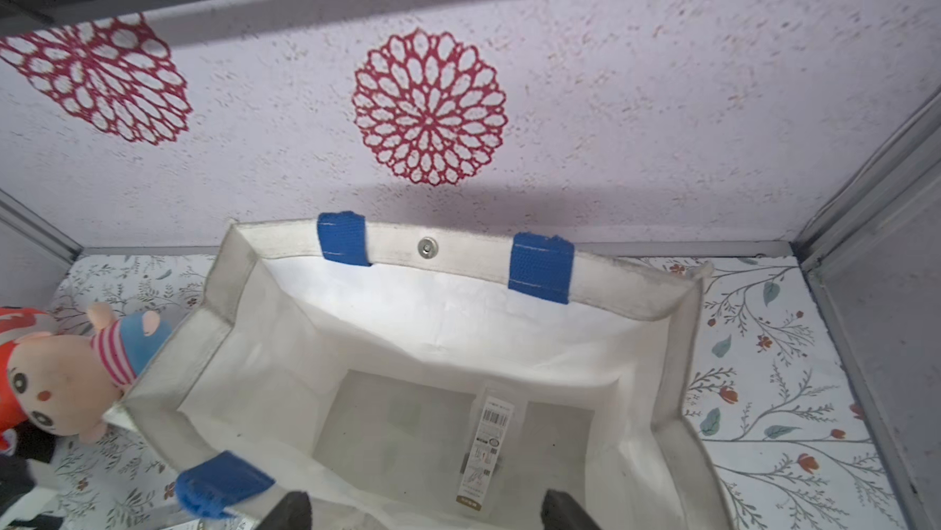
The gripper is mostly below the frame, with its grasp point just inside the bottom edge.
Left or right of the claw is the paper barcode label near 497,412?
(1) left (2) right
2
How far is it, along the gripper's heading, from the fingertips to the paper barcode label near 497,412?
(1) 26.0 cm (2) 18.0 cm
2
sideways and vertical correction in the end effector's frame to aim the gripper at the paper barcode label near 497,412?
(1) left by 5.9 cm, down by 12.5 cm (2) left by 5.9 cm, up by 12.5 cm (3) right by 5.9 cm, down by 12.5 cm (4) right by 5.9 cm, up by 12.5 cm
3
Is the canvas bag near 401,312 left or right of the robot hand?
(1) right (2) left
2
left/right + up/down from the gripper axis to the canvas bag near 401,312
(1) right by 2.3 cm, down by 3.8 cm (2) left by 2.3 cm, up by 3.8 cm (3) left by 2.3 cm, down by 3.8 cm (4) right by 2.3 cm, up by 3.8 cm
3
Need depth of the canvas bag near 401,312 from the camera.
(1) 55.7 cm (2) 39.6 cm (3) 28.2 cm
3
